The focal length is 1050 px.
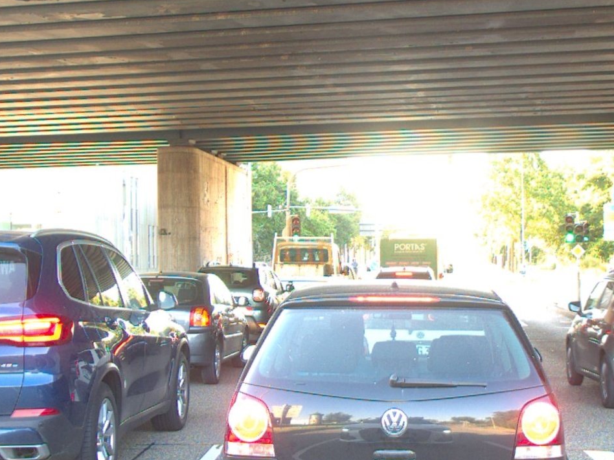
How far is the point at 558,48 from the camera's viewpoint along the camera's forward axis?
17.9m

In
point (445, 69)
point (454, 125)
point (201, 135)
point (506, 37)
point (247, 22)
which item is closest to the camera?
point (247, 22)

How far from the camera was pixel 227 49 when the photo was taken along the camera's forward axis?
18.1 metres

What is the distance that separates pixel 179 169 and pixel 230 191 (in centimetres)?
488

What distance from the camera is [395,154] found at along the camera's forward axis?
35800mm

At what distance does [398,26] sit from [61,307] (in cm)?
1059

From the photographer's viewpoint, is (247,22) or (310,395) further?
(247,22)

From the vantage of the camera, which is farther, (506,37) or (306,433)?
(506,37)

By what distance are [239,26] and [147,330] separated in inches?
337

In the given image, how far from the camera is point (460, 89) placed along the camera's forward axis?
2228 cm

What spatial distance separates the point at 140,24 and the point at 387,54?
14.8 ft

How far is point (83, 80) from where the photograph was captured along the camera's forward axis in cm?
2116

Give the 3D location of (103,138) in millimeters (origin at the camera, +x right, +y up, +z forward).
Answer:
(-6075, 2612, 31976)

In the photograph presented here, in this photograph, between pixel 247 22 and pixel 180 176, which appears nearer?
pixel 247 22

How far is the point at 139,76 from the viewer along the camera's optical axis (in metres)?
20.9

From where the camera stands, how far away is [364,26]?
16.4 meters

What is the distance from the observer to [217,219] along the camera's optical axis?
109 feet

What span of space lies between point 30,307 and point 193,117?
66.5 feet

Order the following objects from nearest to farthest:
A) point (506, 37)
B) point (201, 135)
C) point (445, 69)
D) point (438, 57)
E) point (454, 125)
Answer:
1. point (506, 37)
2. point (438, 57)
3. point (445, 69)
4. point (454, 125)
5. point (201, 135)

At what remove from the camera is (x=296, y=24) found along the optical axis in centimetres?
1611

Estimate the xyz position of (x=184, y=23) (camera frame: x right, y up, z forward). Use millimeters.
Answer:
(-1850, 2978, 16069)

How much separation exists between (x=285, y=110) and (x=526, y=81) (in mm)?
6591

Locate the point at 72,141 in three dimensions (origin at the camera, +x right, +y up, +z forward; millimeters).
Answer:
(-7085, 2548, 32301)
